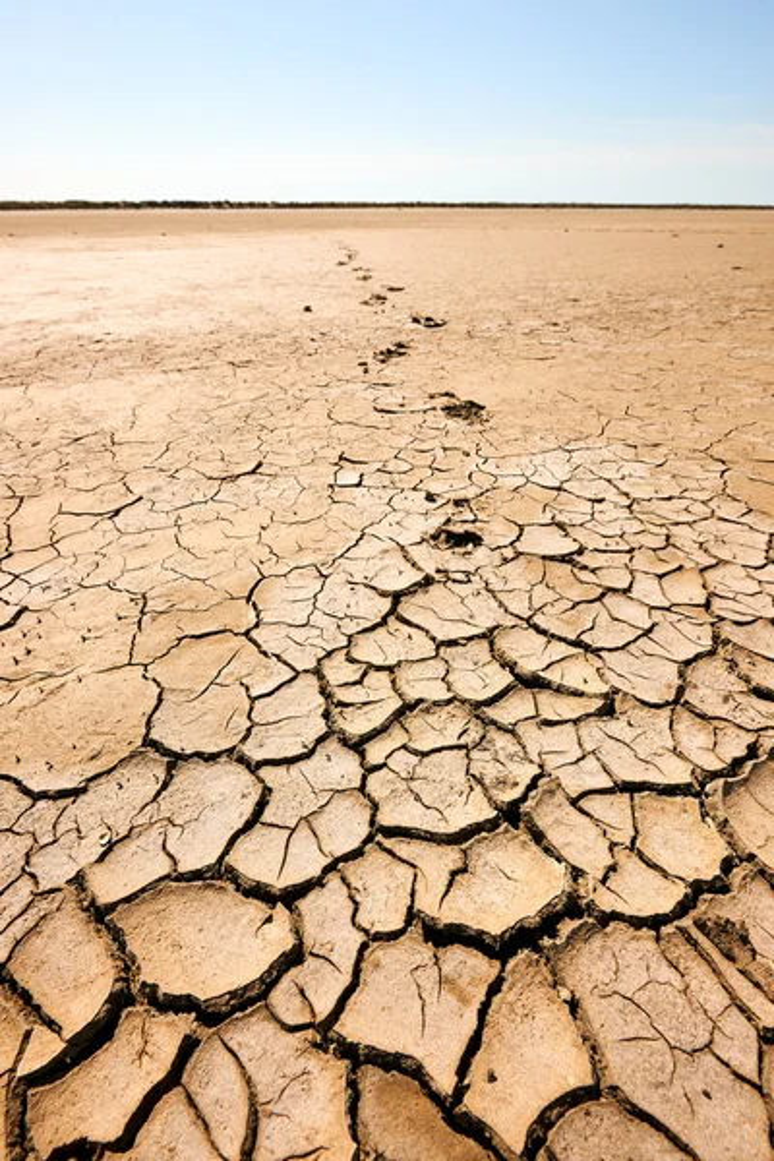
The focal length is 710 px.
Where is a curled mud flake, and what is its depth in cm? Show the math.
Location: (204, 943)
Endpoints: (120, 931), (291, 952)
Span in the image = √((291 - 120)² + (952 - 931)²) = 172 px
Physical span ≈ 25.0 cm
Depth = focal length · physical span / span in the image = 710 · 25.0 / 172 = 103.2 cm
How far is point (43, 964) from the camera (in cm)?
100.2
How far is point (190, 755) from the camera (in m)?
1.301
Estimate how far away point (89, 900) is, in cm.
107.1
